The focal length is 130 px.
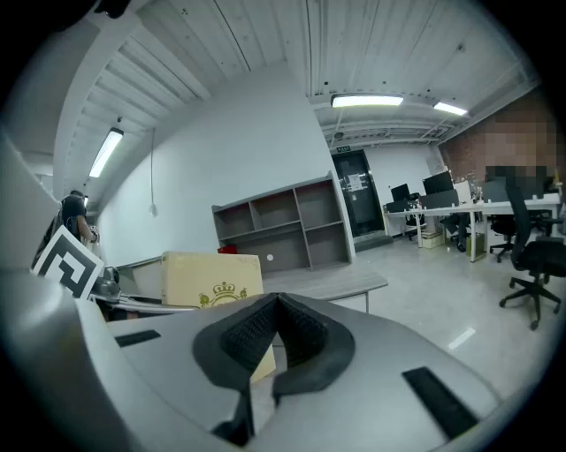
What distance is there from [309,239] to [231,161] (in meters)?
0.893

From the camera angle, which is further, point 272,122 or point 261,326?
point 272,122

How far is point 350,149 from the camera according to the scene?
303.9 centimetres

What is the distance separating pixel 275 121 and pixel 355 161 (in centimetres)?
315.4

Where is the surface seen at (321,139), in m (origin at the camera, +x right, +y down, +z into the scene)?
(0.294, -0.660, 0.891)

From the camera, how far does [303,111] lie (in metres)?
0.905

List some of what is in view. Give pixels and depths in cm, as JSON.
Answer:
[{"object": "book", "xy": [208, 282], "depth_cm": 15.8}]

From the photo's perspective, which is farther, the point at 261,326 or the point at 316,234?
the point at 316,234

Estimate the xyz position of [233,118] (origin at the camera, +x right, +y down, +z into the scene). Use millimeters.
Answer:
(-455, -1011, 1008)

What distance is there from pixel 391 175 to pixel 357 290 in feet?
13.059

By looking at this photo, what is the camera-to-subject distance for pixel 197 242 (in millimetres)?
1082

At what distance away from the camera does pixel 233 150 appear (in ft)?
3.306

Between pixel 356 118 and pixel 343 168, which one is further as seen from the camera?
pixel 343 168

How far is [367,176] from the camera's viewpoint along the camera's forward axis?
3155mm

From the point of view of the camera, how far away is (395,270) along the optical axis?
62.04 inches

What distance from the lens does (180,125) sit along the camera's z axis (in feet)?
3.679

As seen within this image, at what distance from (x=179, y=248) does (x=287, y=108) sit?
1.651 metres

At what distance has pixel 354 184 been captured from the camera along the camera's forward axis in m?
3.233
